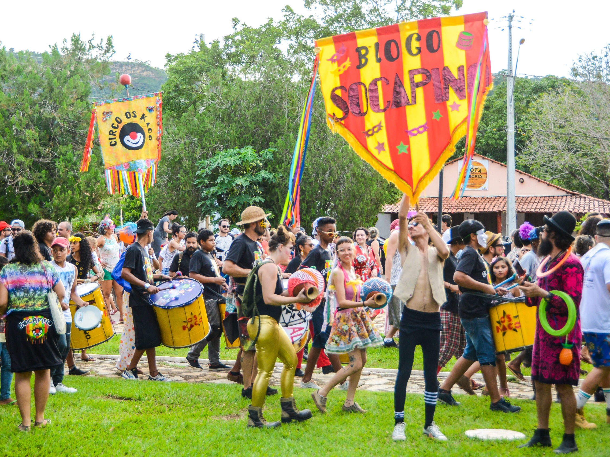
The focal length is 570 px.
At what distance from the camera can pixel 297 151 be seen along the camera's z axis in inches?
271

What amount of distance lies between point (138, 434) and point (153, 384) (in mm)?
1636

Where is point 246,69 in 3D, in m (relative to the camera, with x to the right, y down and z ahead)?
(-2.54, -6.97, 25.00)

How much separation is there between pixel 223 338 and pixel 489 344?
527 centimetres

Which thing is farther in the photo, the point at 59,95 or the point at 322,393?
the point at 59,95

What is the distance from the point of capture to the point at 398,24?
5446mm

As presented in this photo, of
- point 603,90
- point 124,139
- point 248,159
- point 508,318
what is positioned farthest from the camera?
point 603,90

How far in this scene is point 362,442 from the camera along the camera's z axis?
4843 mm

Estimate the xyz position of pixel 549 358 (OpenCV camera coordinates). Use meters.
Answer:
(1.93, 1.02, 4.54)

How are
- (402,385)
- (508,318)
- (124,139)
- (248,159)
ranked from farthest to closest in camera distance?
1. (248,159)
2. (124,139)
3. (508,318)
4. (402,385)

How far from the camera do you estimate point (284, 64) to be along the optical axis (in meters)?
24.5

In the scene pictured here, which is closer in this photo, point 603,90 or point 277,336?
point 277,336

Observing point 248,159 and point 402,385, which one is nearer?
point 402,385

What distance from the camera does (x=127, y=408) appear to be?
228 inches

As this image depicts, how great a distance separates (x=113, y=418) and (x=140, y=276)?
199cm

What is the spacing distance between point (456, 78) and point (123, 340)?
5060mm

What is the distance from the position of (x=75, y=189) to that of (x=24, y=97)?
15.3 feet

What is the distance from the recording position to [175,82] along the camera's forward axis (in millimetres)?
35768

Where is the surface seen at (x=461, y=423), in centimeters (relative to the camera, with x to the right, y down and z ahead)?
(145, 180, 529)

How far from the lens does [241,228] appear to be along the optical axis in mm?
22702

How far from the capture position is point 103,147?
1215 centimetres

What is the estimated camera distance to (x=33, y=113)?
2500cm

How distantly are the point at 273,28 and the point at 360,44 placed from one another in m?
32.2
